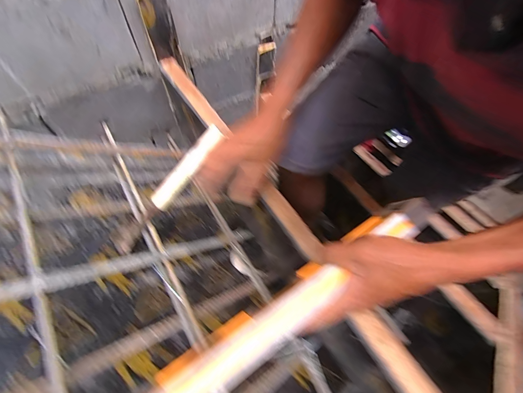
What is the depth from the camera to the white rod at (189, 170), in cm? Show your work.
Opposite edges: (219, 130), (155, 207)
Real span parallel to the image plane ≈ 20.8 cm
Span in the image = sqrt((219 - 155)^2 + (207 - 130)^2) = 100 px
Focal length ≈ 260 px
Distance = focal length * real span / span in the image = 260 * 20.8 / 100 = 54.1 cm
